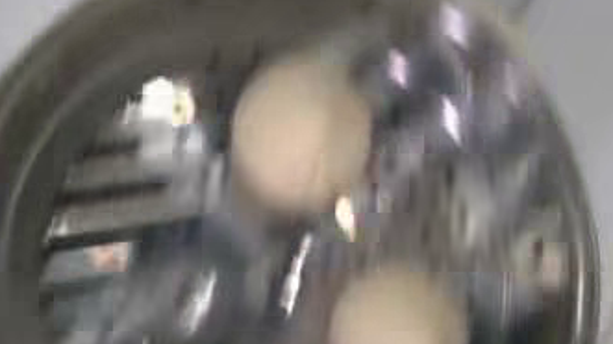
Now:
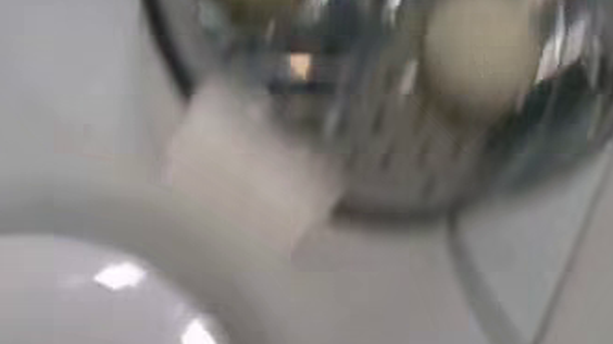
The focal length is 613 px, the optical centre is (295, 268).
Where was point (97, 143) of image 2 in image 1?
out of view
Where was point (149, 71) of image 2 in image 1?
hidden
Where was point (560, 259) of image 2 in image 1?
out of view
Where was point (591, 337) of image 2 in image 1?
out of view
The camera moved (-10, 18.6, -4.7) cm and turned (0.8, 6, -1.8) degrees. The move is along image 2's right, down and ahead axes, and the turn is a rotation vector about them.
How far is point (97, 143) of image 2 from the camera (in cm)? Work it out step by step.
Match in image 1: out of view, so can't triangulate
Estimated depth ≈ 46.5 cm
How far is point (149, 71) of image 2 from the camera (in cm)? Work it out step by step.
Match in image 1: hidden, so can't triangulate
Estimated depth ≈ 48.1 cm
